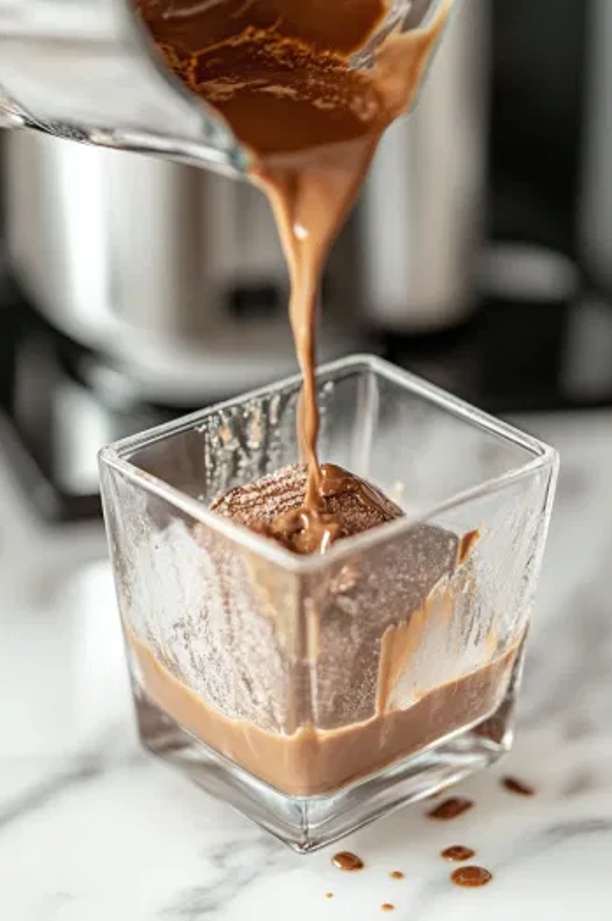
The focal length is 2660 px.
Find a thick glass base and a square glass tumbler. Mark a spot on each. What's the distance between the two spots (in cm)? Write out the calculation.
Thick glass base: at (332, 807), depth ≈ 60.3 cm
Square glass tumbler: at (339, 620), depth ≈ 57.3 cm
Offset in the image plane ≈ 4.4 cm
Depth offset = 60.3 - 57.3 = 3.0 cm
Distance = √(offset in the image plane² + depth offset²) = √(4.4² + 3.0²) = 5.3 cm
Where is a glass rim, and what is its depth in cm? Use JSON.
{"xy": [358, 541], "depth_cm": 56.8}
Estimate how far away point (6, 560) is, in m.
0.721
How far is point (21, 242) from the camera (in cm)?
80.3
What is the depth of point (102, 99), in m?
0.522
